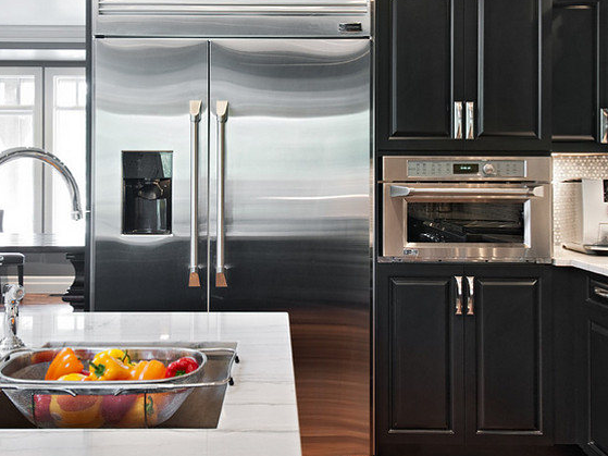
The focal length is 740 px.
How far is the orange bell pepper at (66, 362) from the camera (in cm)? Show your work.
Edges: (47, 370), (83, 370)
Physical size: about 6.5 cm
Size in the image = 83 - 47 = 36 px
Depth = focal length * physical size / size in the image = 740 * 6.5 / 36 = 133.6 cm
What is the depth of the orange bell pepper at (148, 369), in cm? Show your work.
Edges: (131, 372), (166, 370)
Physical size: about 6.0 cm
Size in the image = sqrt((166 - 131)^2 + (372 - 370)^2) = 35 px
Depth = focal length * physical size / size in the image = 740 * 6.0 / 35 = 126.9 cm
